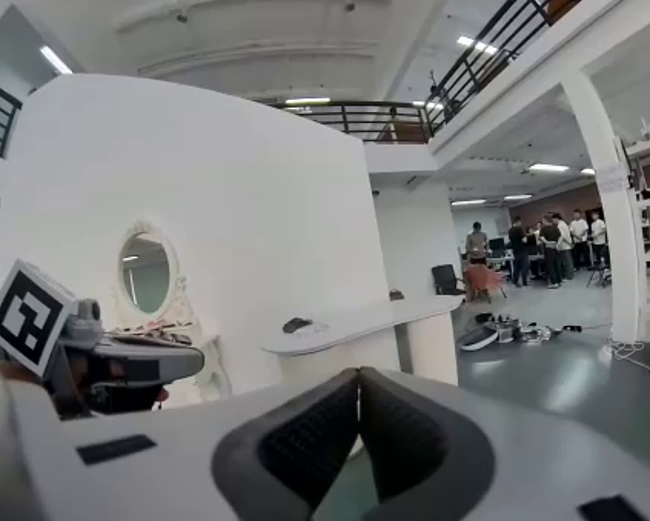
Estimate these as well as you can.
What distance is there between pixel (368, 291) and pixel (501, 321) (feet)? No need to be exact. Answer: 6 ft
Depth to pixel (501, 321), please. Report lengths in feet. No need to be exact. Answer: 7 ft
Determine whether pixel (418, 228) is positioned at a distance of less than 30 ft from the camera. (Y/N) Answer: Y
